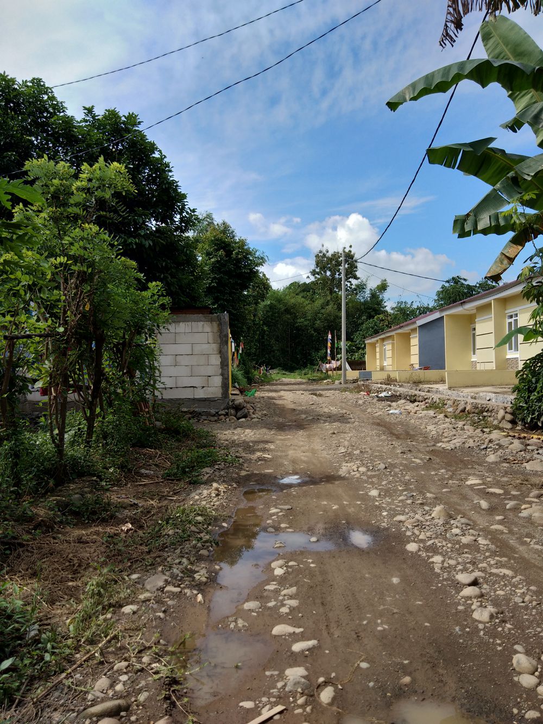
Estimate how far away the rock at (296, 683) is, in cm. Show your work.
Edges: (285, 686), (310, 685)
Real size ~ 10.8 cm
Size in the image = sqrt((310 - 285)**2 + (686 - 685)**2) = 25 px
Focal length ~ 440 px
Depth = focal length * real size / size in the image = 440 * 10.8 / 25 = 190.1 cm
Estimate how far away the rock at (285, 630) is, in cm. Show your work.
Edges: (271, 630), (303, 630)
Real size ~ 16.6 cm
Size in the image = 303 - 271 = 32 px
Depth = focal length * real size / size in the image = 440 * 16.6 / 32 = 228.3 cm
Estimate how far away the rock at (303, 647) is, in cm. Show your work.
Edges: (291, 648), (318, 644)
Real size ~ 13.4 cm
Size in the image = sqrt((318 - 291)**2 + (648 - 644)**2) = 27 px
Depth = focal length * real size / size in the image = 440 * 13.4 / 27 = 218.4 cm
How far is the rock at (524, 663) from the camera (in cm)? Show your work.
Edges: (512, 663), (537, 663)
Real size ~ 11.4 cm
Size in the image = 537 - 512 = 25 px
Depth = focal length * real size / size in the image = 440 * 11.4 / 25 = 200.6 cm
